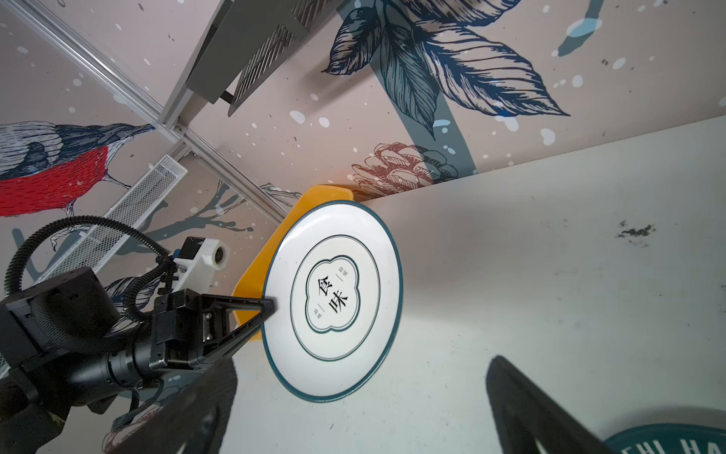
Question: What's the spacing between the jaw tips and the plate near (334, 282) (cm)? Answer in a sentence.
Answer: The distance separating the plate near (334, 282) from the fingertips is 16.6 cm.

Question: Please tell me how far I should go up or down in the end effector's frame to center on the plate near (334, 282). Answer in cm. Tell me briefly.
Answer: Move the gripper 7.9 cm down.

